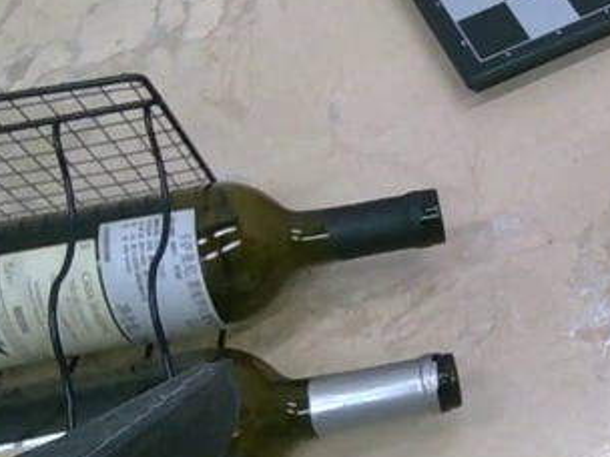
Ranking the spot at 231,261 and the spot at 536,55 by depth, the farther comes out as the spot at 536,55.
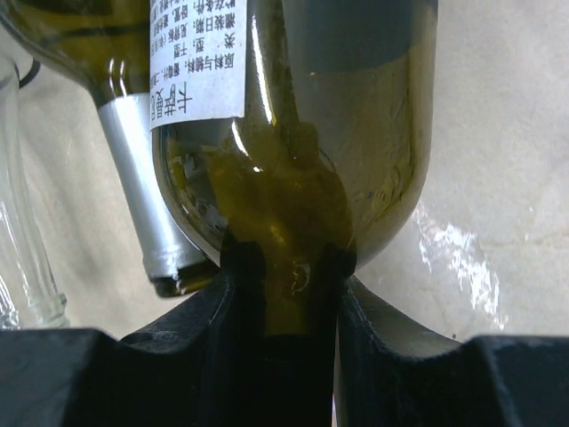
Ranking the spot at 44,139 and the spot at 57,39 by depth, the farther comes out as the spot at 44,139.
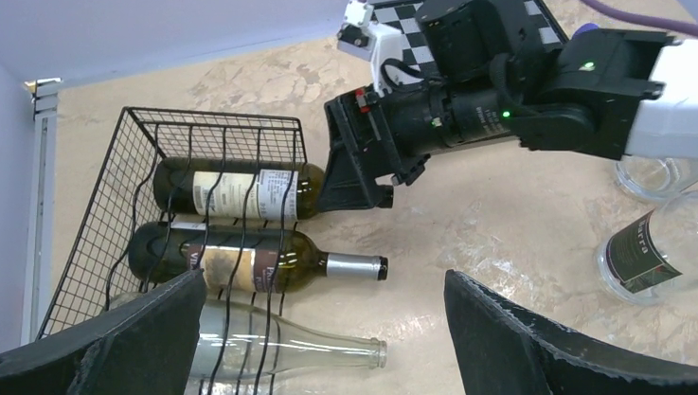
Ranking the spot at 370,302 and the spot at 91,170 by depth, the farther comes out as the spot at 91,170.
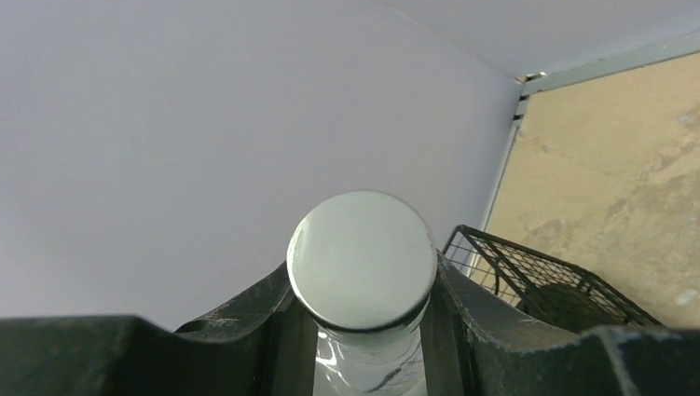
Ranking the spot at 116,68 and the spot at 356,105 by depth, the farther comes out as the spot at 356,105.
